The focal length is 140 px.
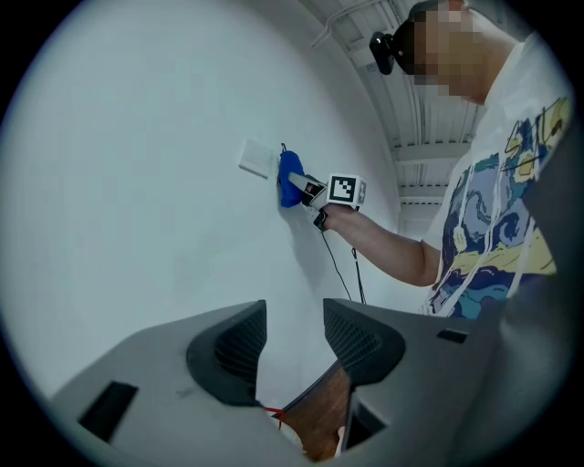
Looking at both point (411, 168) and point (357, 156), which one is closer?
point (357, 156)

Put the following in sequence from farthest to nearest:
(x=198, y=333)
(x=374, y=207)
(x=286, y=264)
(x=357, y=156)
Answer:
(x=374, y=207) > (x=357, y=156) > (x=286, y=264) > (x=198, y=333)

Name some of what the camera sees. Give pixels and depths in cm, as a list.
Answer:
- cloth (288, 194): 36.9 cm

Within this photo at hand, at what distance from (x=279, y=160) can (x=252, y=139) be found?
10.3 cm

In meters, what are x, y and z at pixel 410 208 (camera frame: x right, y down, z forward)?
(4.664, -0.990, 4.483)

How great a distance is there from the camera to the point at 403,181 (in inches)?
138.93

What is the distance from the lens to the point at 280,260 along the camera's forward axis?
409 millimetres

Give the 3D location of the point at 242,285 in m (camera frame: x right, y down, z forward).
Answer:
(-0.127, 0.132, 0.320)

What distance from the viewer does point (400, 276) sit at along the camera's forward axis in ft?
0.937

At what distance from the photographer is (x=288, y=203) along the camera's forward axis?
1.263 ft

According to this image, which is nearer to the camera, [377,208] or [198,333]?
[198,333]

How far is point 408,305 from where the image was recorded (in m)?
2.090

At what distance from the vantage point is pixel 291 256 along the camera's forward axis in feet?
1.445

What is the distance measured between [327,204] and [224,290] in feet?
1.023

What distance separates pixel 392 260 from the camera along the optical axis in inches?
10.80

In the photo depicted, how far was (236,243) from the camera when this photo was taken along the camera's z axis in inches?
12.23

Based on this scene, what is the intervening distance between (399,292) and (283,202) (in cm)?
310.9

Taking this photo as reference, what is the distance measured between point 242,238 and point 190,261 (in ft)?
0.416
